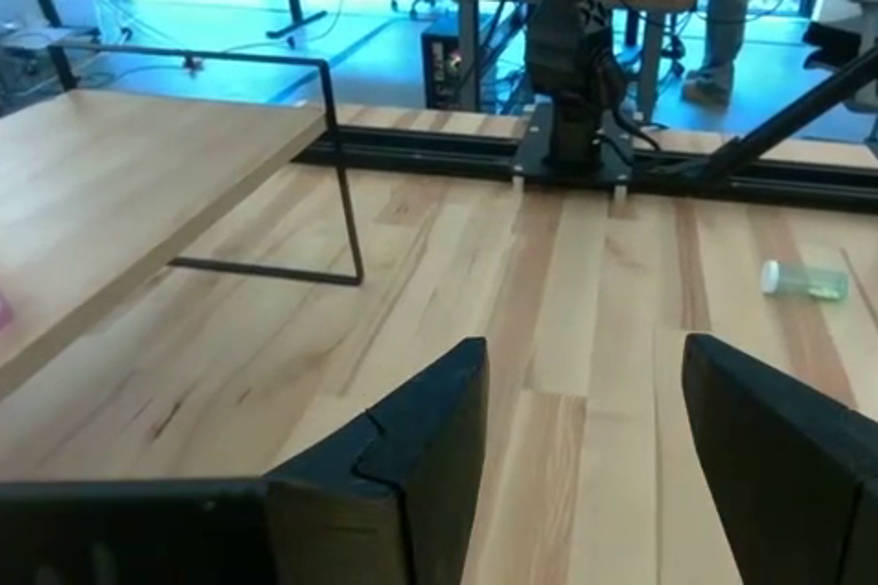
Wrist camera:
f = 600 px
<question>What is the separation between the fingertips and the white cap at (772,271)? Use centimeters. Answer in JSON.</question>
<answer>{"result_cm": 42.7}</answer>
